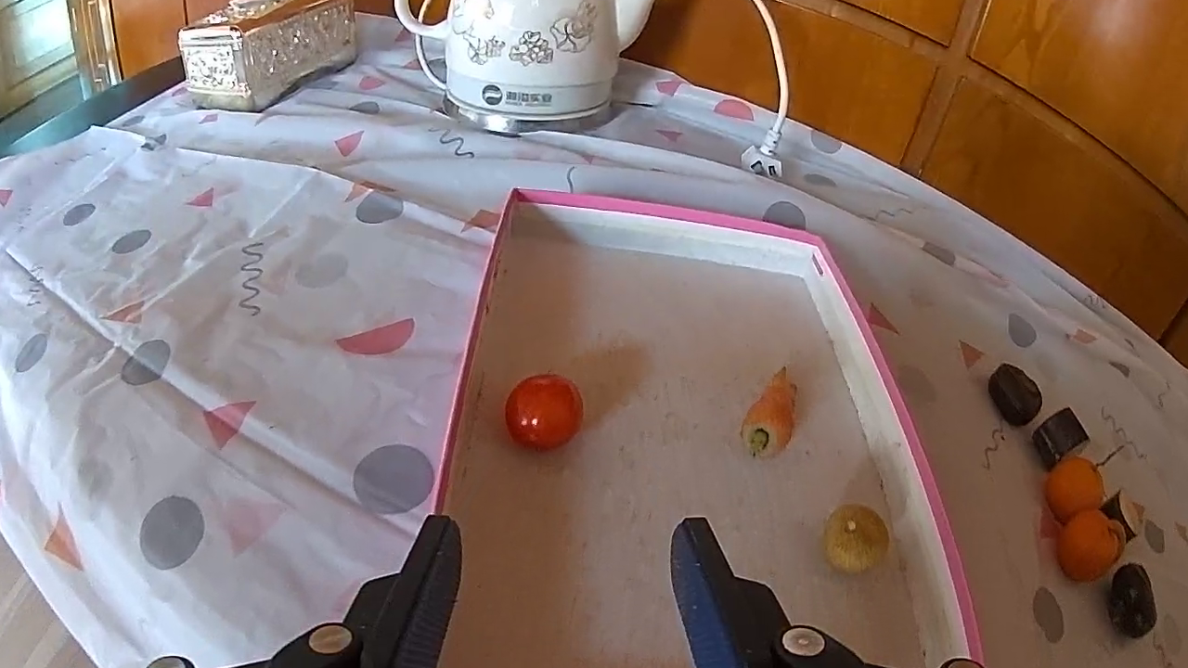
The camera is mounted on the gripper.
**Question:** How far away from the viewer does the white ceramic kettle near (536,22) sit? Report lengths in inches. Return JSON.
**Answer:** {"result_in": 14.6}

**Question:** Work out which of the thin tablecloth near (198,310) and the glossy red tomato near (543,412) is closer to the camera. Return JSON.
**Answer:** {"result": "glossy red tomato"}

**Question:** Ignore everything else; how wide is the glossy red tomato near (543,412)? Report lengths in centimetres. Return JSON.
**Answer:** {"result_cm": 3.0}

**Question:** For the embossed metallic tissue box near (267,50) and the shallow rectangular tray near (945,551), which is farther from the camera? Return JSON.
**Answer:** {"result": "embossed metallic tissue box"}

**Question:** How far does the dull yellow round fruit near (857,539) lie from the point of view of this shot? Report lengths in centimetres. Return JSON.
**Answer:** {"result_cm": 18.5}

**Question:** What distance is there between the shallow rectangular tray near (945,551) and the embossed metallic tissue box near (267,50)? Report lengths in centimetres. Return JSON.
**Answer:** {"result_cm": 63.1}

